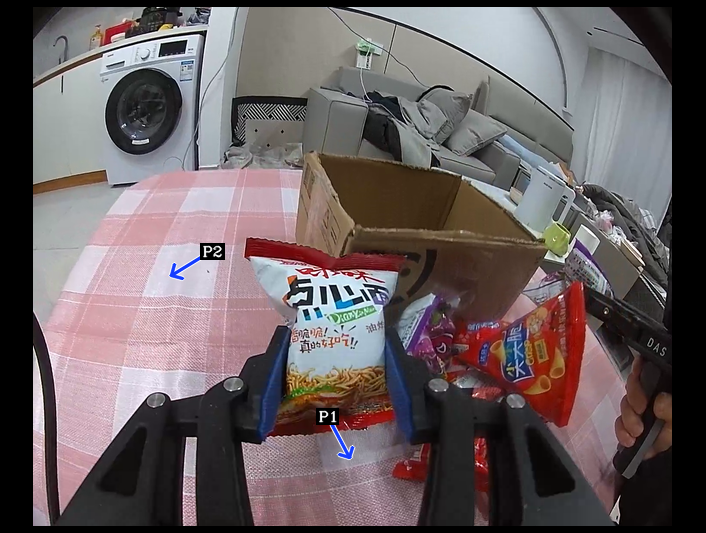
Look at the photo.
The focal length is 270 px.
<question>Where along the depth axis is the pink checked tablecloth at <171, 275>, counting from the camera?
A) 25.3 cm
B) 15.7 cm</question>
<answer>A)</answer>
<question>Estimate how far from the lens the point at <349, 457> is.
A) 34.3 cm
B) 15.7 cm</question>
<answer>B)</answer>
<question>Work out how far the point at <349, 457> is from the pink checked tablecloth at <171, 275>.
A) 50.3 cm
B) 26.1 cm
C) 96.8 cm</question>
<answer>B)</answer>
